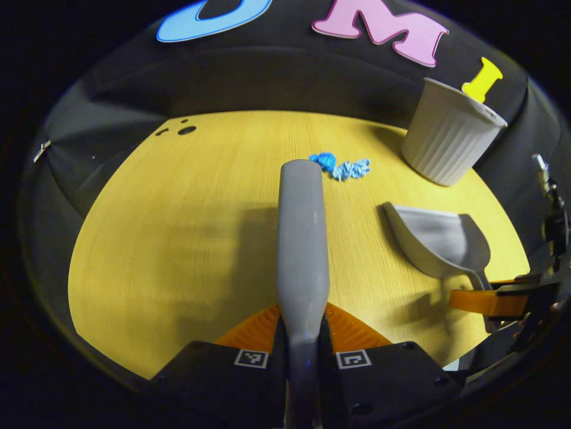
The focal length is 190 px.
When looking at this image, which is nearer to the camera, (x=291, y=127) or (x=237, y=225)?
(x=237, y=225)

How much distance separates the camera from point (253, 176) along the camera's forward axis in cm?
31.0

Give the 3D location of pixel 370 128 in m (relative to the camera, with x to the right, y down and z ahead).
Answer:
(0.247, -0.294, 0.471)

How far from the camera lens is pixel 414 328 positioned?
0.512ft

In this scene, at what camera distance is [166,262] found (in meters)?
0.207

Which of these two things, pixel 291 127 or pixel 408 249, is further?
pixel 291 127

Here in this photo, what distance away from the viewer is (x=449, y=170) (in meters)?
0.290

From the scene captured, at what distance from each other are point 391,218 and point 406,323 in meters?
0.174

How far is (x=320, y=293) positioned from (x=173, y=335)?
193 millimetres

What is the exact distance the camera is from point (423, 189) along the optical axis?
0.324 meters

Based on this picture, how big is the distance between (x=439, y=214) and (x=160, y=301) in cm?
46.8

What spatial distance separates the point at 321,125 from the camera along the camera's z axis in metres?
0.446

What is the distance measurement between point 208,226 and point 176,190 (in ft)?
0.355

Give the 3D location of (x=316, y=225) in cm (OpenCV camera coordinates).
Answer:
(2.0, 0.8, 12.3)

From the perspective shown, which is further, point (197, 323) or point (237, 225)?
point (237, 225)

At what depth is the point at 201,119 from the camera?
455 millimetres

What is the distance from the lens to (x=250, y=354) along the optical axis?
6.3cm
